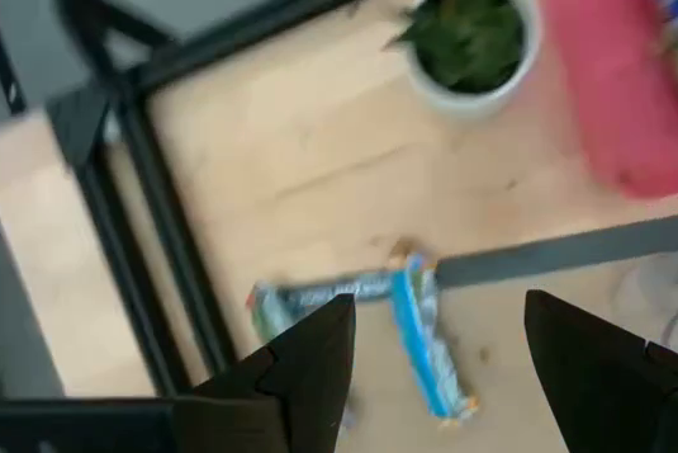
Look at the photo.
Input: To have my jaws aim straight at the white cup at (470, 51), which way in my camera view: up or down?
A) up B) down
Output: A
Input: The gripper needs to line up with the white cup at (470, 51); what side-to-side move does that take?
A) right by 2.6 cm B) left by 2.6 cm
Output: A
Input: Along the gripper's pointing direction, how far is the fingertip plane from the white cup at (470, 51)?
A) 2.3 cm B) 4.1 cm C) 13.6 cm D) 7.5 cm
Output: C
